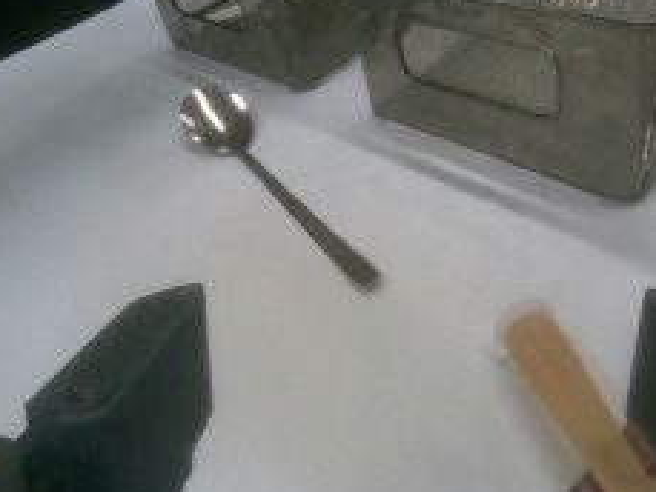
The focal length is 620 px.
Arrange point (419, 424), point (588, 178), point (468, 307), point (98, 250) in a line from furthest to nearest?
point (98, 250), point (588, 178), point (468, 307), point (419, 424)

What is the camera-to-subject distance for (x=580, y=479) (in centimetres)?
17.2

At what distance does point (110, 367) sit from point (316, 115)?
29.4 cm

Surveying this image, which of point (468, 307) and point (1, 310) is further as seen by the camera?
point (1, 310)

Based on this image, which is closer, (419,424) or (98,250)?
(419,424)

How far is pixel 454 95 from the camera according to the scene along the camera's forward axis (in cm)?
28.2

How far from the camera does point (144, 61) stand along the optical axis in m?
0.458

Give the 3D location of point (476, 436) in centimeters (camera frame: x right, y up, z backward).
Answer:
(4.7, -6.0, -19.0)

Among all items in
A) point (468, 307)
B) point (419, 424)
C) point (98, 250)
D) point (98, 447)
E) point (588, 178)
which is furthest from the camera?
point (98, 250)

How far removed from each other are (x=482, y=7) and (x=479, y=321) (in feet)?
0.392

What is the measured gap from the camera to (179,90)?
1.352 feet

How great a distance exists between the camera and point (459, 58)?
0.271 m

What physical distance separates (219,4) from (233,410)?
26.4 cm

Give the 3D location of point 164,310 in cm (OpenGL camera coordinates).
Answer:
(-2.3, -0.9, -8.9)

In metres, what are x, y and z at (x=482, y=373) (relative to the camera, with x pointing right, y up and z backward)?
(0.053, -0.043, -0.206)

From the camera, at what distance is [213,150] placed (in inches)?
13.68

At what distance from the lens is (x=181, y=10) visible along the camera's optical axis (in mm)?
418

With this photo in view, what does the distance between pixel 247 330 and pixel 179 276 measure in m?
0.052

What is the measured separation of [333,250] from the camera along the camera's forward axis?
0.871ft

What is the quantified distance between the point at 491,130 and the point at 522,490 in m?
0.160

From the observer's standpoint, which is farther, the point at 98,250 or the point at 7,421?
the point at 98,250

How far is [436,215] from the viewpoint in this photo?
27.0 centimetres

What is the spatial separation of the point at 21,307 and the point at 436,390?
0.637ft
